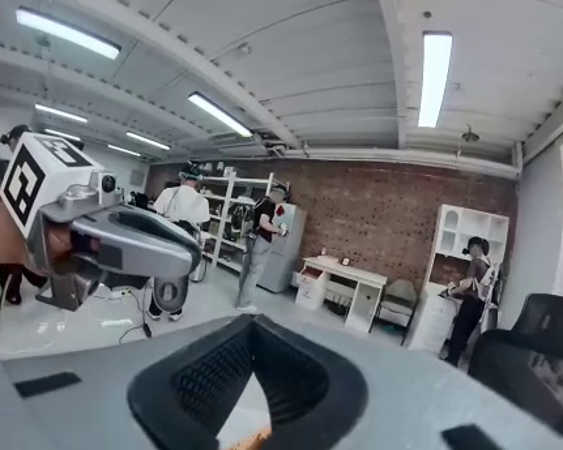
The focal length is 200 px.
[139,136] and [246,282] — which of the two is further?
[139,136]

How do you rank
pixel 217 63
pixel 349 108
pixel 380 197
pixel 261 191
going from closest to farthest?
pixel 217 63 → pixel 349 108 → pixel 380 197 → pixel 261 191

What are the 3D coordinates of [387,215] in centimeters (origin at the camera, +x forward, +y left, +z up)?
(301.2, -168.2, 13.6)

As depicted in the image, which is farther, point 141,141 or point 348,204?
point 141,141

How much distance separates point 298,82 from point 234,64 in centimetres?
80.6

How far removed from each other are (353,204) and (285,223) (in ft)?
3.934

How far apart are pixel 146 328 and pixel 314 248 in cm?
284.3

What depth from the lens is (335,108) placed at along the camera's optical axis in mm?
2551

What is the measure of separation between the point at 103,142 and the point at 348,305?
7.262m

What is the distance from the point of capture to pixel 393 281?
2876 mm

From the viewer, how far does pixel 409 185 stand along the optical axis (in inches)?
112.75

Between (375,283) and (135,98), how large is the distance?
16.468 ft

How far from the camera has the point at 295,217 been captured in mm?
3265

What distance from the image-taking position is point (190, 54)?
162.3 centimetres

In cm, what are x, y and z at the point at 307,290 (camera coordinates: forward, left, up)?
(300.0, -41.5, -100.7)

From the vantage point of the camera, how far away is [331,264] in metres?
3.100

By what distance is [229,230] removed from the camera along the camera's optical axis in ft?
13.186

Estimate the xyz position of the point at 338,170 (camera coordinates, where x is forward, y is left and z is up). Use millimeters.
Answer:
(3453, -1041, 972)

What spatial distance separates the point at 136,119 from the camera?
367.5 centimetres

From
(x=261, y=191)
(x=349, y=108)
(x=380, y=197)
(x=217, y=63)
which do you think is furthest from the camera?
(x=261, y=191)

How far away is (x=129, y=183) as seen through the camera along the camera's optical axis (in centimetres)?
477.4

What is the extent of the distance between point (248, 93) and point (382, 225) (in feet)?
9.291

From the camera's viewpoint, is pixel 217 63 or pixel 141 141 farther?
pixel 141 141
